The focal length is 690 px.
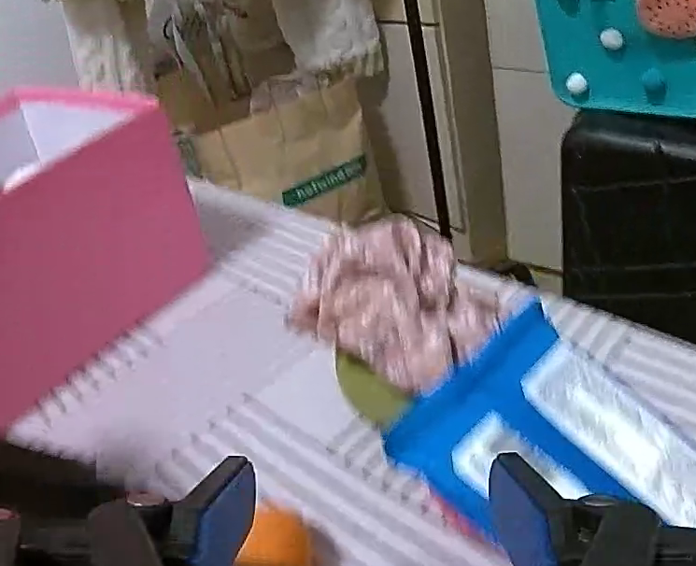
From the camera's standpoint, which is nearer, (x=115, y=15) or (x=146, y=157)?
(x=146, y=157)

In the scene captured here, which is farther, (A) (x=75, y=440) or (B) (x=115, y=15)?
(B) (x=115, y=15)

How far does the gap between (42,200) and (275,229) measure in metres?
0.162

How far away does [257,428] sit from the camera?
298 mm

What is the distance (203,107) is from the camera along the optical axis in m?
1.612

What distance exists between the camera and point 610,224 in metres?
0.835

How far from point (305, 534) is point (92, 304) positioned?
0.192 m

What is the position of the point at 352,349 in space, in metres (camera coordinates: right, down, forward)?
(0.002, 0.024, 0.251)

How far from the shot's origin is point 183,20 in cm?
154.4

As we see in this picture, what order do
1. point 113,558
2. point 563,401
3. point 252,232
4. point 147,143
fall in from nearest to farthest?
point 113,558 → point 563,401 → point 147,143 → point 252,232

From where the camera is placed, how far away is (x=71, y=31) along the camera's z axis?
103.3 centimetres

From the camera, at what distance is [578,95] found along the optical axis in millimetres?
831

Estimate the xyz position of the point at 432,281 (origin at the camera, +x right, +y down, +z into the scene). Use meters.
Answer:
(0.033, -0.001, 0.270)

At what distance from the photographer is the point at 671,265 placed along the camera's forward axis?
0.805m

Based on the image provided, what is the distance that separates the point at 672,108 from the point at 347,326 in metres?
0.680

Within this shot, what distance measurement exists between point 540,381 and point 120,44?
104.1 cm

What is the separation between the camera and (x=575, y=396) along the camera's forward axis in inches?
8.53

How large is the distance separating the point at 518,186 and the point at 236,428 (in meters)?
0.973

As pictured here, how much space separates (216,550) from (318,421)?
7.35 inches

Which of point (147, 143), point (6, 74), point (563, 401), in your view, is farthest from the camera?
point (6, 74)

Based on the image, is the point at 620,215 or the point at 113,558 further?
the point at 620,215

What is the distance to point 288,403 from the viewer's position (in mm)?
308

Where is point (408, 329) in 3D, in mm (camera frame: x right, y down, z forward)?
(21, 16, 243)
